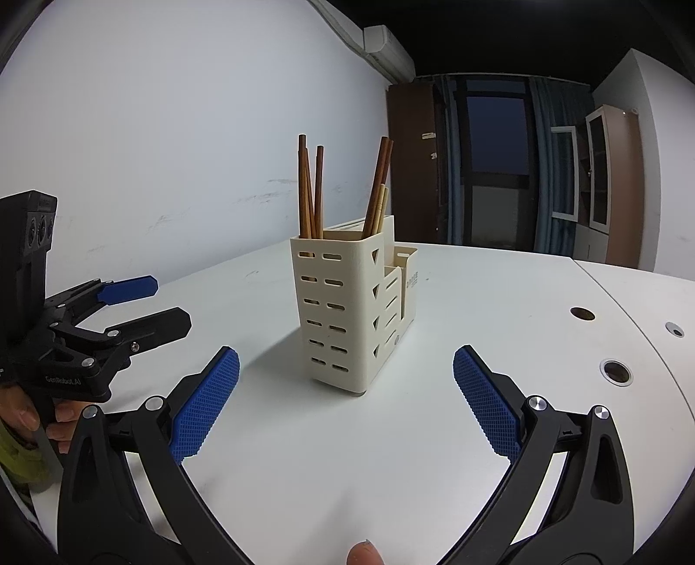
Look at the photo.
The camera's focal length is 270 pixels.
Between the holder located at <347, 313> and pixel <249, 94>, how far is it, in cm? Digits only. 108.7
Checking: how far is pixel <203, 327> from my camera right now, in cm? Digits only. 40.1
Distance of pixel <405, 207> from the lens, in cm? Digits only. 223.7
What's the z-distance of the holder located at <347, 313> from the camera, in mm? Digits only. 226
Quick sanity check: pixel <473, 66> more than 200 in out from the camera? no
